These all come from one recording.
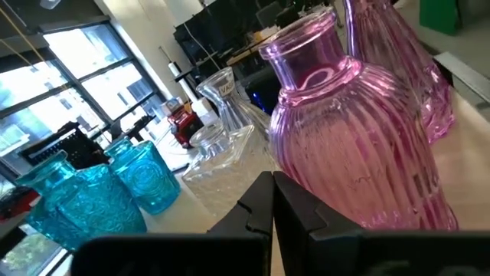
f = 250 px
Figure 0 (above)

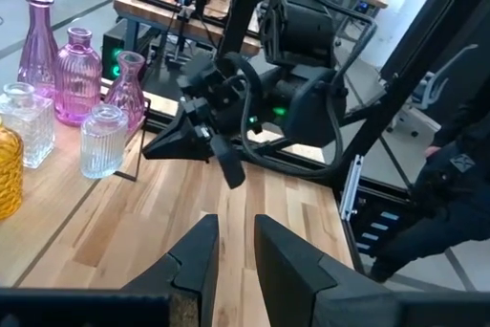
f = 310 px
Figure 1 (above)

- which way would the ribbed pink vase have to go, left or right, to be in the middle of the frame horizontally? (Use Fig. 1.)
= right
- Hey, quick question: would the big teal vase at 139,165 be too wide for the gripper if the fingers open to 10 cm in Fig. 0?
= No.
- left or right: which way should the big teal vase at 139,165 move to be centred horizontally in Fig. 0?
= right
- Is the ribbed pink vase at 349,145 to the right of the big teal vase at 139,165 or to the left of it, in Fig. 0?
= right
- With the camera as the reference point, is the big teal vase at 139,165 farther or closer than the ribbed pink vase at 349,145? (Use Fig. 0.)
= farther
